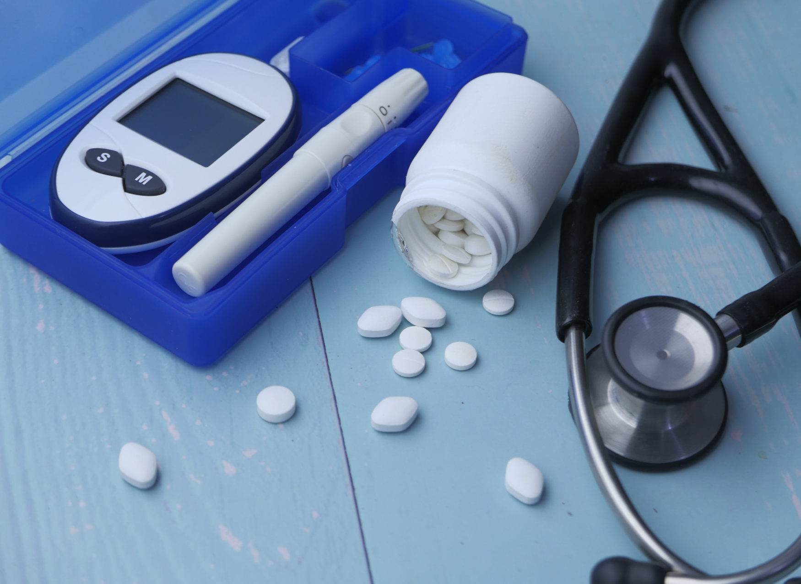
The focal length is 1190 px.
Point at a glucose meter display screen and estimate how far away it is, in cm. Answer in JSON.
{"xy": [191, 122], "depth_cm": 42.0}
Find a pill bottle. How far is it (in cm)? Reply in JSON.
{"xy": [484, 180], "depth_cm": 37.8}
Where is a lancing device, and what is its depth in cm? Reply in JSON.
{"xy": [297, 181], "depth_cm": 39.9}
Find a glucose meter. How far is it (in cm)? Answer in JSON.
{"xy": [175, 151], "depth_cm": 40.9}
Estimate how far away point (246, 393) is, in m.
0.381
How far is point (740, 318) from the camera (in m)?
0.353
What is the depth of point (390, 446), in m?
0.373
